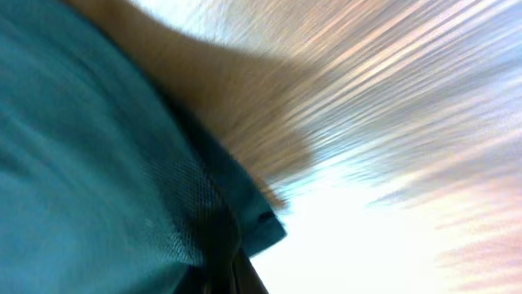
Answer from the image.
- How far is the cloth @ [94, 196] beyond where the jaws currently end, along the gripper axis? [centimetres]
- That'd be 4.5 centimetres.
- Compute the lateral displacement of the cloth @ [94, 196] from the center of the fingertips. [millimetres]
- About 61 millimetres left, I think.
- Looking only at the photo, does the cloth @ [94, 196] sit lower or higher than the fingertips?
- In the photo, the cloth @ [94, 196] appears higher than the fingertips.
